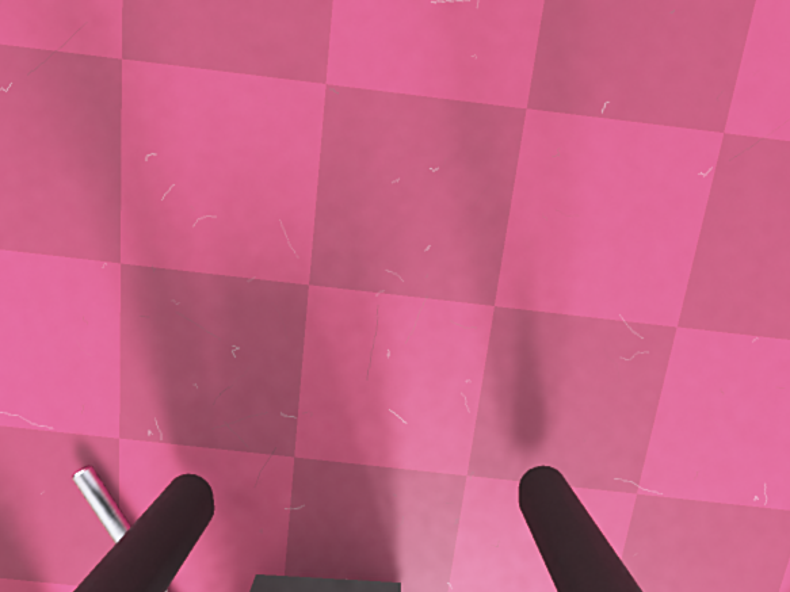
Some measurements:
how far sideways is the drill bit at (x=117, y=530) from the tool tip
Use mm. Answer: Centering the tool tip on the drill bit at (x=117, y=530) calls for a sideways translation of 68 millimeters to the left.
L/R offset to the surface at (x=390, y=183) from the tips (mm)? Answer: With respect to the gripper tips, the lateral displacement of the surface at (x=390, y=183) is 6 millimeters to the right.
From the wrist camera, does the surface at (x=503, y=90) show up left or right of the gripper? Answer: To grasp the surface at (x=503, y=90), the jaws have to slide right.
please estimate depth for the drill bit at (x=117, y=530)
Use mm. Answer: The distance from the camera to the drill bit at (x=117, y=530) comes out to 135 millimeters.
In the end effector's frame, where vertically is the drill bit at (x=117, y=530) compared with the gripper's line of pointing (mm)? Answer: For the arm to point straight at the drill bit at (x=117, y=530), its up/down shift in the gripper's own frame is 12 millimeters down.
